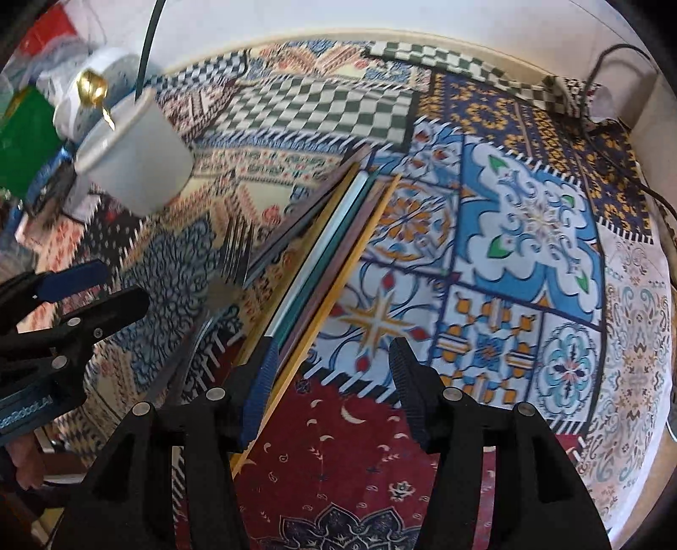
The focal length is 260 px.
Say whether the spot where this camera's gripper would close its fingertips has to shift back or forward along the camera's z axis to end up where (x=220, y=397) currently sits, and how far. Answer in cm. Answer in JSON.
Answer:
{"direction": "back", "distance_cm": 5.7}

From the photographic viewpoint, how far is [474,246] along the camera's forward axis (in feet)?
0.46

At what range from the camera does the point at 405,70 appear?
21.3cm

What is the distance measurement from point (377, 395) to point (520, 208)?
0.510 ft

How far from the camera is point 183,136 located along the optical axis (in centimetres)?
23.2

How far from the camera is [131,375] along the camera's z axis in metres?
0.14

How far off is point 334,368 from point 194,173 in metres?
0.20

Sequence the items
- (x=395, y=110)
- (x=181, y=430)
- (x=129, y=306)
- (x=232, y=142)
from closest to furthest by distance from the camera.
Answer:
1. (x=181, y=430)
2. (x=129, y=306)
3. (x=395, y=110)
4. (x=232, y=142)

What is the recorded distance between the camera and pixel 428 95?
0.20 metres

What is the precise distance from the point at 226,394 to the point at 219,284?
0.10 m

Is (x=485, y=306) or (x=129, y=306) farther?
(x=485, y=306)

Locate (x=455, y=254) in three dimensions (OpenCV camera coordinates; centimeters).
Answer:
(7.2, -1.5, 14.0)

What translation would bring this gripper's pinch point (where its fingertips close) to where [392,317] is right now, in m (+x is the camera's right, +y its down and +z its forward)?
(0.032, -0.016, 0.006)

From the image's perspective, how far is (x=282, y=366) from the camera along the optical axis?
5.23 inches

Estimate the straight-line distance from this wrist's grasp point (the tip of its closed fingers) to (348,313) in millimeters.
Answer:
23

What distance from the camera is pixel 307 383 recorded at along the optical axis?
0.13m

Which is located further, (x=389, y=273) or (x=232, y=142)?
(x=232, y=142)

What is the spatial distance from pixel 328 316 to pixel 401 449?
3.25 inches

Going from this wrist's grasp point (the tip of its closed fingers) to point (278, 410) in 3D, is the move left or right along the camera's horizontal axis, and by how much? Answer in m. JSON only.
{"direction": "left", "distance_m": 0.029}

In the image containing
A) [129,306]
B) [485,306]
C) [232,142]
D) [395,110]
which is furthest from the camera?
[232,142]

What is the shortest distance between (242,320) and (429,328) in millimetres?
106

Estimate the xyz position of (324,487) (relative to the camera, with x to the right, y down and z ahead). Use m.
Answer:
(-0.003, 0.112, 0.108)

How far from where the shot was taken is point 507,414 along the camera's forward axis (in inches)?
2.48

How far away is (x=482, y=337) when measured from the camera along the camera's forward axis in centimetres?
12.3

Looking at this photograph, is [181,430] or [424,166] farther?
[424,166]

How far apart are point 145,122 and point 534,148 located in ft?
1.07

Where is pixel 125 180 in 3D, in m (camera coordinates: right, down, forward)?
(-0.161, -0.078, 0.147)
